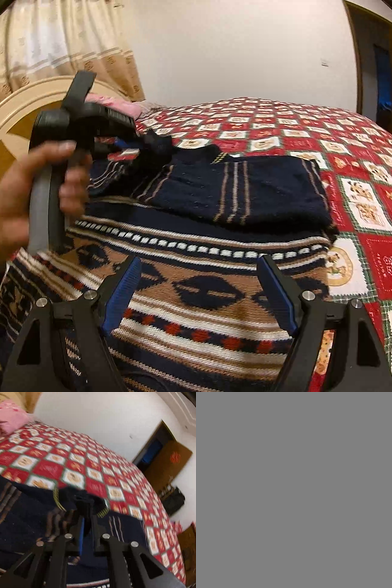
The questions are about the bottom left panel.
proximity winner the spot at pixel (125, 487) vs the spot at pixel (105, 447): the spot at pixel (125, 487)
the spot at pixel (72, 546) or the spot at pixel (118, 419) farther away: the spot at pixel (118, 419)
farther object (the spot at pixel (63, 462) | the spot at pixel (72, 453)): the spot at pixel (72, 453)
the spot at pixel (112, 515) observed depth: 0.277 m
